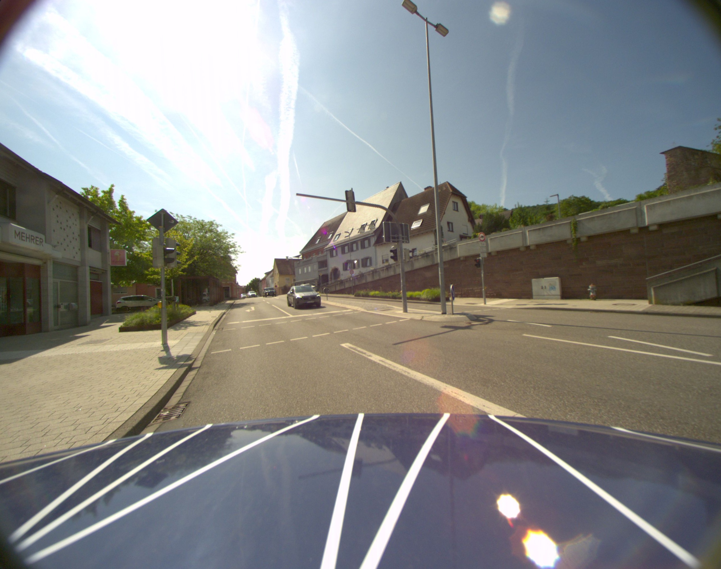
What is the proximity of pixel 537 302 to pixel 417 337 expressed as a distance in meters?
12.3

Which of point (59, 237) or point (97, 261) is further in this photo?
point (97, 261)

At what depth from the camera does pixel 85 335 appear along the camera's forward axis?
946 cm

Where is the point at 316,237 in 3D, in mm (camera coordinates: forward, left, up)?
(56174, 10082, 11012)

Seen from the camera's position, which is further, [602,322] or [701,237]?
[701,237]

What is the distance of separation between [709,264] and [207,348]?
20117mm

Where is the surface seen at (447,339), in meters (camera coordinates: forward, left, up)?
(6.93, -2.34, -1.42)

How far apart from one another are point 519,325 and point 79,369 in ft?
38.8

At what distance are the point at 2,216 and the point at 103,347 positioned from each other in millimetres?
6079

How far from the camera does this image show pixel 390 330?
8578mm

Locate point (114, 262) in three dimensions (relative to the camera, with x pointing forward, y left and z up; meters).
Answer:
(15.44, 15.10, 1.52)

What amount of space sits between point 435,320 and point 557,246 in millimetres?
11342

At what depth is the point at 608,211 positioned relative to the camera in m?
13.2

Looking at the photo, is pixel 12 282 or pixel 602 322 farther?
pixel 12 282

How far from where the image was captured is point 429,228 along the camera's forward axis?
94.2ft

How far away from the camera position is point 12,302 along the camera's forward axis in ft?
30.1

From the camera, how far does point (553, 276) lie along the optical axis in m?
15.6

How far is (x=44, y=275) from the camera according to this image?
9.37 metres

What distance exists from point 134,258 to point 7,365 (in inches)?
478

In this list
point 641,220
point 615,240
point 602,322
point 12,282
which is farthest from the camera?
point 615,240

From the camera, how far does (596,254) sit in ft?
45.7

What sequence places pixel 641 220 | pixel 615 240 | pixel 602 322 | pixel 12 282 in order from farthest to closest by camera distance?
pixel 615 240, pixel 641 220, pixel 12 282, pixel 602 322

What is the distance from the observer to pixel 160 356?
22.0ft
